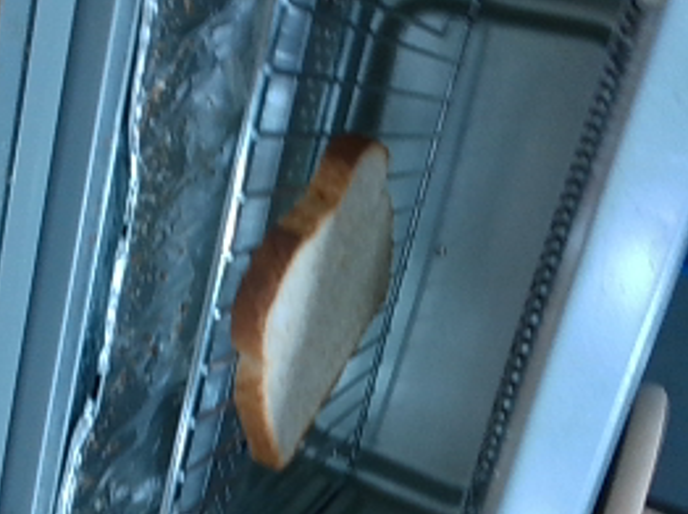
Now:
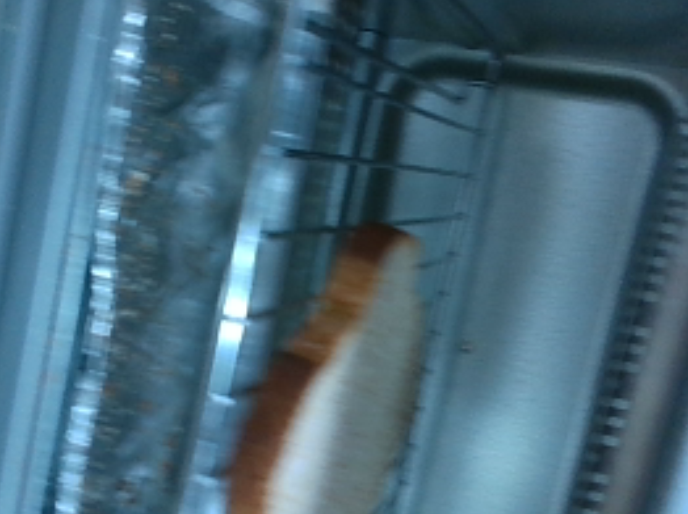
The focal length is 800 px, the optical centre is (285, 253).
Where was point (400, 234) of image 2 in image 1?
[375, 142]
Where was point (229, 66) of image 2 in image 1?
out of view
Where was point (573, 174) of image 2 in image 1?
[539, 102]
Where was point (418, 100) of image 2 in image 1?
[404, 34]
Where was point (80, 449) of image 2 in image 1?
[118, 296]
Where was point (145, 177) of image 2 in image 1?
[166, 86]
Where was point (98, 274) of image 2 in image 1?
[135, 160]
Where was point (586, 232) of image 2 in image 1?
[547, 153]
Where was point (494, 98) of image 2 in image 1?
[474, 33]
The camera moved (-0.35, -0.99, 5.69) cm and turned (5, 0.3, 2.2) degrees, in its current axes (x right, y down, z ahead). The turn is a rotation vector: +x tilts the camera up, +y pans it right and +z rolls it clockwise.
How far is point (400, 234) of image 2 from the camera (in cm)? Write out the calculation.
Match in image 1: (375, 142)
Lens distortion: small
Corrected for the turn = (375, 142) rotated by (-5, -0.3, -2.2) degrees = (367, 209)
Shift in x = 367 − 400 = -33 px
Pixels from centre = 367 − 285 = 82 px
Depth = (focal length × move right − pixels from centre × move ahead) / shift = (800 × (-0.35) − 82 × 5.69) / (-33) = (-280 − 466.58) / (-33) = -746.58 / (-33) = 22.6 cm
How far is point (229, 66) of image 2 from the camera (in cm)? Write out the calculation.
Match in image 1: out of view, so can't triangulate
Estimated depth ≈ 26.6 cm
